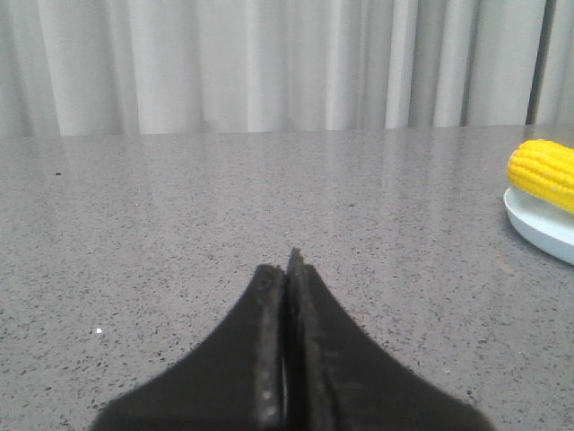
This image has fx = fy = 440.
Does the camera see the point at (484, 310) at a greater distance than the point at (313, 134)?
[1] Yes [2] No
[2] No
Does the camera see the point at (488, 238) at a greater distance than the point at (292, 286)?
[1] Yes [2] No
[1] Yes
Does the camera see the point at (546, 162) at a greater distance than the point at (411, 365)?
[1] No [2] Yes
[2] Yes
